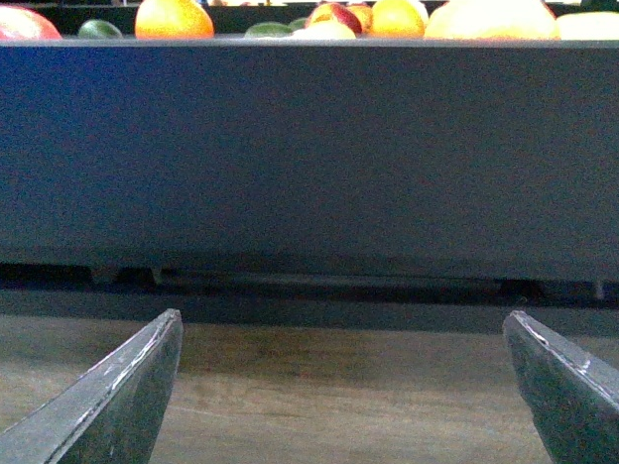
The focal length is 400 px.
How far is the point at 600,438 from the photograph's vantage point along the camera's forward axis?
71 mm

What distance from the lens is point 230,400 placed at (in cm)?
33.7

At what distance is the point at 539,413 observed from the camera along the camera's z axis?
0.088 m

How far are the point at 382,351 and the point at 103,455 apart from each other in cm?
32.1

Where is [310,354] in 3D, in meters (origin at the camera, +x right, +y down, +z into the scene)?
(0.001, 0.113, 0.364)

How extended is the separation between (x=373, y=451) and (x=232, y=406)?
0.401ft

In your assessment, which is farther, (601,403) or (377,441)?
(377,441)

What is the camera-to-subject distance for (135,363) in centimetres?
7.6

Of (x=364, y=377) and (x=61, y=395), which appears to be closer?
(x=61, y=395)

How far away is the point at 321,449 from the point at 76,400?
29.2 cm

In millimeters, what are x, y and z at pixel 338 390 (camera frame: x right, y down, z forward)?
(25, 138, 341)

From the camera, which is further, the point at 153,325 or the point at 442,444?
the point at 442,444

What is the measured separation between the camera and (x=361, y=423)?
32.5 cm

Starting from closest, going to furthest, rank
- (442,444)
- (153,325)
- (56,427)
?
1. (56,427)
2. (153,325)
3. (442,444)

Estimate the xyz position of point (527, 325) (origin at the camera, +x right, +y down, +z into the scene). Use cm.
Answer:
(5.1, 2.2, 9.1)

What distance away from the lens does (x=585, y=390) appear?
7.4 cm

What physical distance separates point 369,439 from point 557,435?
26.8 centimetres

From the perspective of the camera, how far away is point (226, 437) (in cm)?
32.0

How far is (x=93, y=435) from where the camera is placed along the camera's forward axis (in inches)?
2.54

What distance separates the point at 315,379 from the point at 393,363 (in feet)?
0.234

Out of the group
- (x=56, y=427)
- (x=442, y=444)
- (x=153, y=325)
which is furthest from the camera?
(x=442, y=444)

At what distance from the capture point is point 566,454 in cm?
8.0
